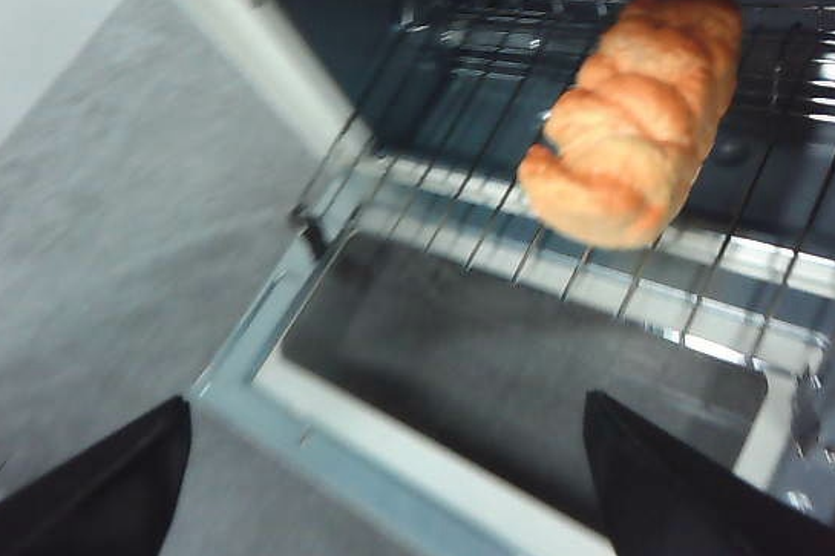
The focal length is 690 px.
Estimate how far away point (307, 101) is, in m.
0.369
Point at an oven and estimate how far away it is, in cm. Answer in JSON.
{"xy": [415, 359], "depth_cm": 37.7}
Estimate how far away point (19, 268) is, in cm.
59.5
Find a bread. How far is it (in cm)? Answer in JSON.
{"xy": [630, 130], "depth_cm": 24.0}
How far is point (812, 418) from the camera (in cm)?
24.6
